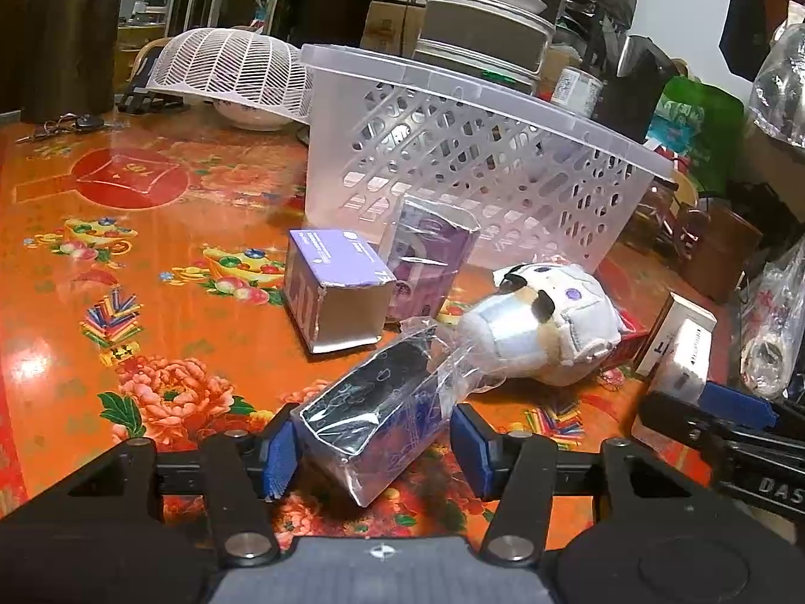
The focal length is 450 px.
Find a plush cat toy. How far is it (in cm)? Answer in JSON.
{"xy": [551, 325], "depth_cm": 19.1}
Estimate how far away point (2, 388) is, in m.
0.14
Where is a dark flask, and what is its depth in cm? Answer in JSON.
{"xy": [73, 31], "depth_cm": 39.2}
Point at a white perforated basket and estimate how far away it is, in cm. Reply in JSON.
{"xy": [473, 162], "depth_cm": 26.8}
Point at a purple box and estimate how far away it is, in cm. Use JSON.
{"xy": [336, 294], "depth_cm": 18.9}
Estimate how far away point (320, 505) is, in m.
0.14
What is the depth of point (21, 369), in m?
0.15
